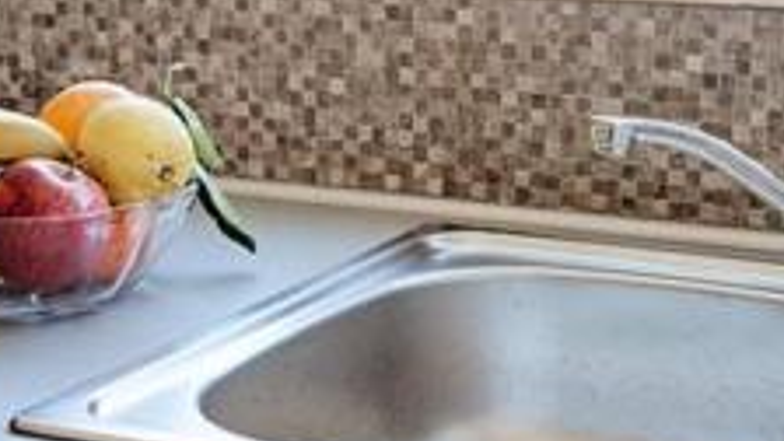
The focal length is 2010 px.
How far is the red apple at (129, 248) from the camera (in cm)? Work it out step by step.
Edges: (135, 204), (116, 283)
Actual size ≈ 5.4 cm
Size in the image = √((135 − 116)² + (283 − 204)²) = 81 px
Distance = focal length × actual size / size in the image = 2010 × 5.4 / 81 = 134.0 cm
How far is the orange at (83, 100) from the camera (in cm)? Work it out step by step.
Edges: (59, 136), (120, 84)
Actual size ≈ 5.7 cm
Size in the image = √((120 − 59)² + (136 − 84)²) = 80 px
Distance = focal length × actual size / size in the image = 2010 × 5.7 / 80 = 143.2 cm
